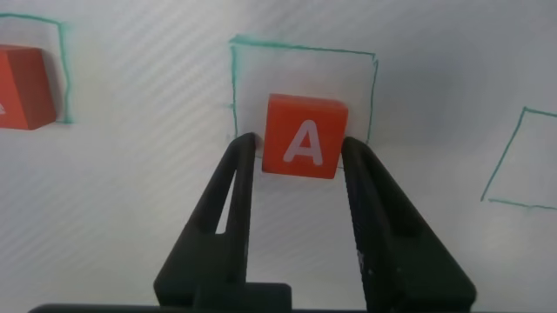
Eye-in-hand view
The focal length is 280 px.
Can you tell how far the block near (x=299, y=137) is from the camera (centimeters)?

The block near (x=299, y=137) sits about 10.8 centimeters away.

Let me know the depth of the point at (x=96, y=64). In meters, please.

Close to 0.111 meters.

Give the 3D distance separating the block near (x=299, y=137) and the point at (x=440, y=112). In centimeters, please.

~6.2 centimeters

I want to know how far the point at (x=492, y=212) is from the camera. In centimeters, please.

Roughly 13.8 centimeters.

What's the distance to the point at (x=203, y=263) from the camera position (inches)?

Somewhere near 2.7 inches.

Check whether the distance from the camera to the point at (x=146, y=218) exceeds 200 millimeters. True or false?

false

